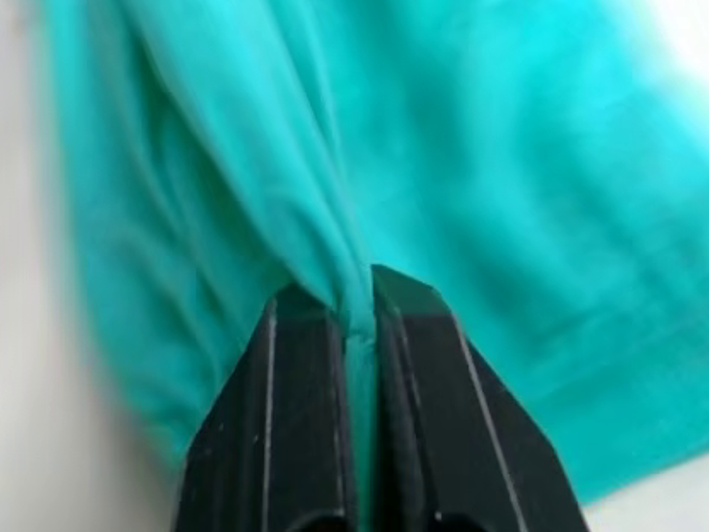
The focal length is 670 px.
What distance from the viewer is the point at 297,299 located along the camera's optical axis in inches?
3.05

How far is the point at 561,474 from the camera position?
65 mm

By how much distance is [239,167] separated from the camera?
0.283ft

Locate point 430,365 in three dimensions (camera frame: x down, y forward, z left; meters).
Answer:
(0.010, 0.071, -0.008)

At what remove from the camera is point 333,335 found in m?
0.074

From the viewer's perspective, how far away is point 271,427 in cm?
6.4

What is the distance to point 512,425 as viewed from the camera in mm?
67

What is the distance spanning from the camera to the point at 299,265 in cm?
8.2

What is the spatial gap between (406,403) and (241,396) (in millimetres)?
16

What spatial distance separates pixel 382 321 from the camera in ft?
0.251

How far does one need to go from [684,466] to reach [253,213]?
4.10 inches

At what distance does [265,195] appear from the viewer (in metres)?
0.085

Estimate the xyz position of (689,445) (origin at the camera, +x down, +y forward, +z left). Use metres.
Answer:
(0.035, 0.138, -0.066)

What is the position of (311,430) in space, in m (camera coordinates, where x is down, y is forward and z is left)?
(0.015, 0.064, 0.004)
